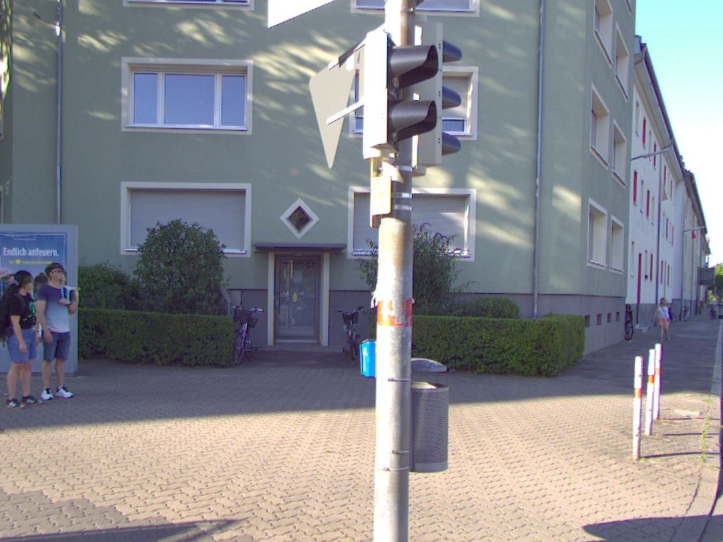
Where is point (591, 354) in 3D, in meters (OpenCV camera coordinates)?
(5.91, 2.11, 17.89)

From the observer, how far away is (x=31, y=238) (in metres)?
10.1

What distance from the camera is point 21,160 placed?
1530 centimetres

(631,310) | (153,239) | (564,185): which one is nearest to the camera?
(153,239)

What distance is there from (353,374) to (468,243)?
20.9 ft

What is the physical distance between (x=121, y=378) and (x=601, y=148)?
1618cm

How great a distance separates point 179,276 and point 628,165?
17.7 m

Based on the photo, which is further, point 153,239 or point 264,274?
point 264,274

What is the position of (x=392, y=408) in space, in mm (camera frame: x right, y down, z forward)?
(396, 1746, 8732)

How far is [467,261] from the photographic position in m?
16.8

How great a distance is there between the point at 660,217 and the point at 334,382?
33.6 meters

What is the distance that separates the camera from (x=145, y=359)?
1238 centimetres

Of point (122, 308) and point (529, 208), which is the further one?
point (529, 208)

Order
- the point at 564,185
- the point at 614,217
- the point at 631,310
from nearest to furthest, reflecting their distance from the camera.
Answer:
the point at 564,185 → the point at 614,217 → the point at 631,310

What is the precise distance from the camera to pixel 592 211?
20.3 metres

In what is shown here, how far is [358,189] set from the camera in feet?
54.8

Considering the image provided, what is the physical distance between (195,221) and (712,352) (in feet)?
50.4

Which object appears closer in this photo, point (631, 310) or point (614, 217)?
point (614, 217)

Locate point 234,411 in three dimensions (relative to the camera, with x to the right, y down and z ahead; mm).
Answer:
(-1540, 1644, 7863)

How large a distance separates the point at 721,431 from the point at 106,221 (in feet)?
42.8

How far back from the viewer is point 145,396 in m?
8.59

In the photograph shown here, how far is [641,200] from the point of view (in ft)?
102

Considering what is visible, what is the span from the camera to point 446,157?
13.2 ft
